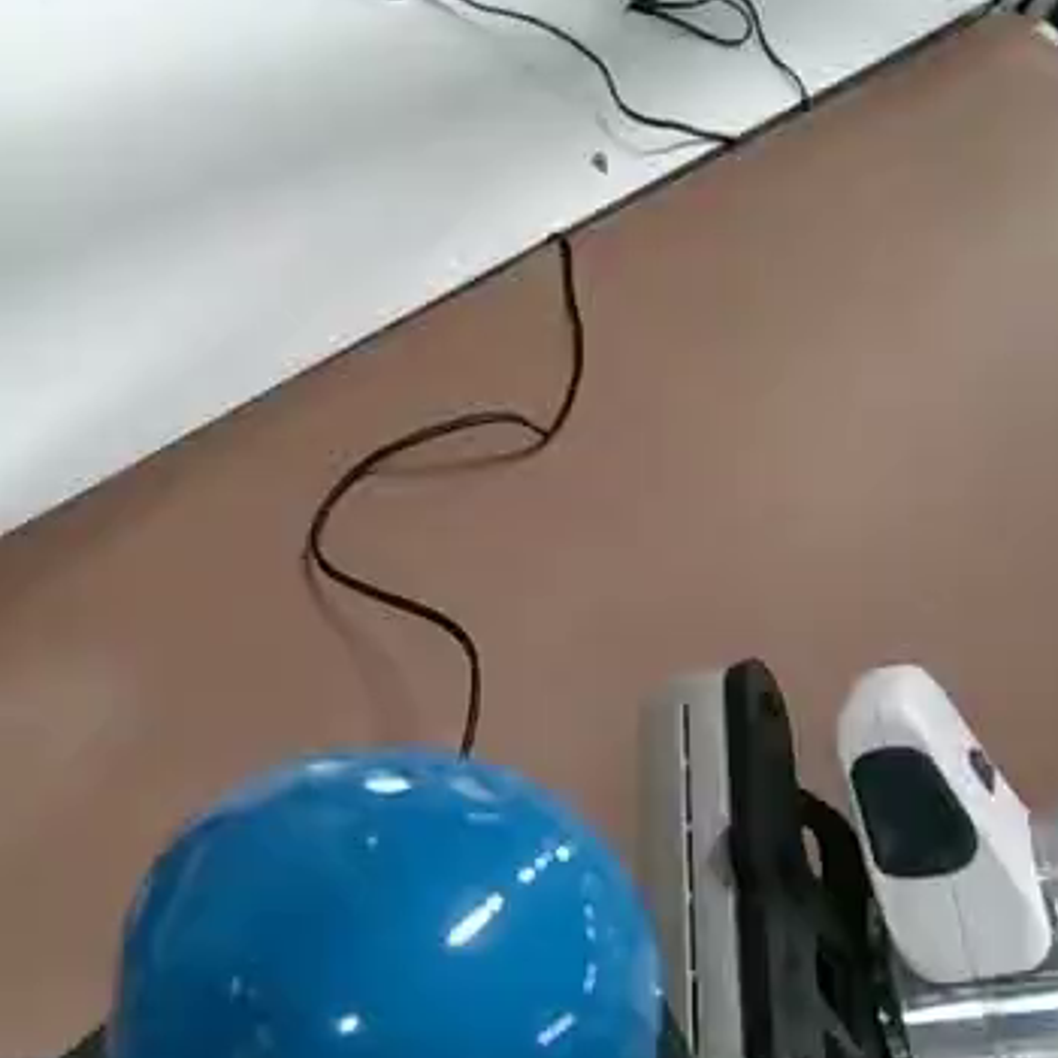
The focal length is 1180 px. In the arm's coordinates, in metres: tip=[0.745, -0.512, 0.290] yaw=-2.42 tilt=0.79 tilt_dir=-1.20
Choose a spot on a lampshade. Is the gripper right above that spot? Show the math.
Lampshade: at (379, 1032)
Spot straight below the gripper: (418, 991)
Gap right in the picture: about -0.017 m
Gap up in the picture: about -0.020 m
Picture right, in the arm's axes = (cos(yaw), sin(yaw)) = (cos(-2.42), sin(-2.42)) = (-0.751, -0.661)
Picture up, in the arm's axes = (-sin(yaw), cos(yaw)) = (0.661, -0.751)
Move = gap right * picture right + gap up * picture up = -0.017 * (-0.751, -0.661) + (-0.020) * (0.661, -0.751) = (0.000, 0.026) m
Goal = tip + move = (0.745, -0.512) + (0.000, 0.026) = (0.745, -0.486) m
Distance to move = sqrt(0.000^2 + 0.026^2) = 0.026 m
Lined up (within 0.02 m)? 0.026 >= 0.02, so no
